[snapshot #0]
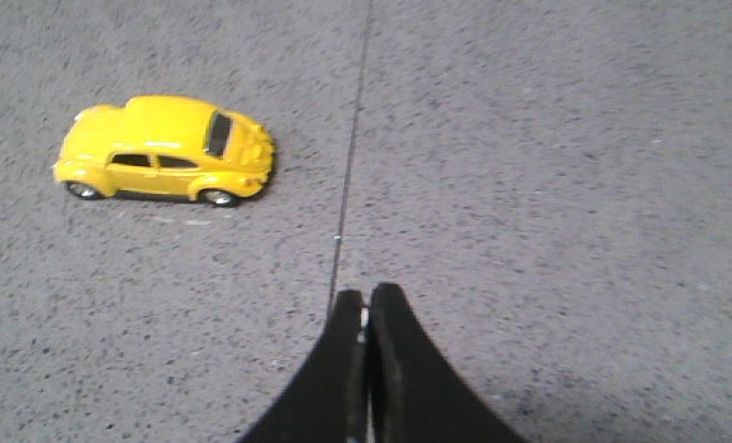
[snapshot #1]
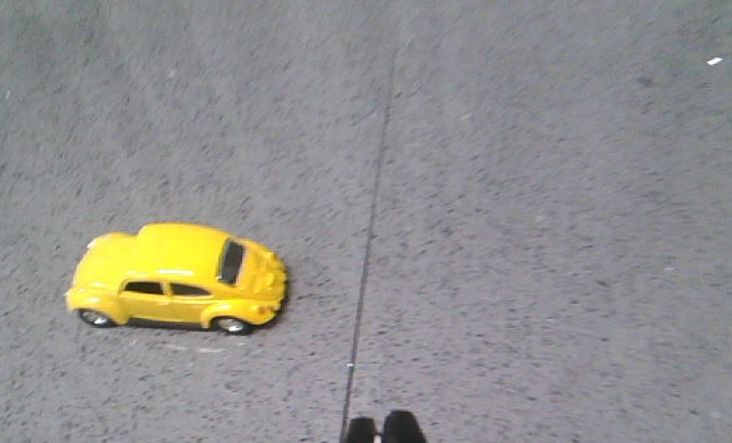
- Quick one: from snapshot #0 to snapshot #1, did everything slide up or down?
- down
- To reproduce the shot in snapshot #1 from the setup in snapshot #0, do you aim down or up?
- up
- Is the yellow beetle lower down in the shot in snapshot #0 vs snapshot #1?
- no
